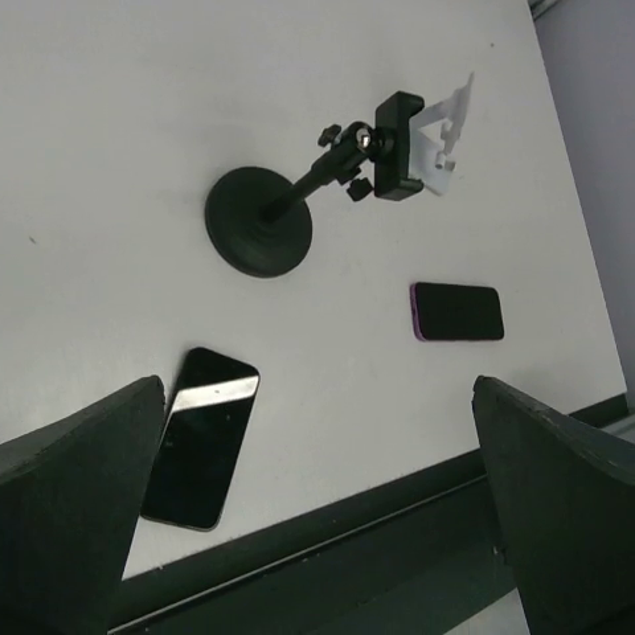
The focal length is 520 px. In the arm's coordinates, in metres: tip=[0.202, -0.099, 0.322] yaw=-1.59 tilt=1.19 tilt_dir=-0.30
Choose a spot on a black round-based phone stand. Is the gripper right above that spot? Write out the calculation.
Black round-based phone stand: pixel (262, 250)
Spot straight below the gripper: (99, 420)
Offset right in the image ≈ 0.130 m
Offset up in the image ≈ 0.162 m
Image right, in the arm's axes = (cos(yaw), sin(yaw)) = (cos(-1.59), sin(-1.59)) = (-0.019, -1.000)
Image up, in the arm's axes = (-sin(yaw), cos(yaw)) = (1.000, -0.019)
Move = offset right × image right + offset up × image up = 0.130 × (-0.019, -1.000) + 0.162 × (1.000, -0.019) = (0.160, -0.133) m
Target = tip + move = (0.202, -0.099) + (0.160, -0.133) = (0.362, -0.232) m
Distance to move = √(0.160² + (-0.133)²) = 0.208 m
Lined up (within 0.02 m)? 0.208 ≥ 0.02, so no
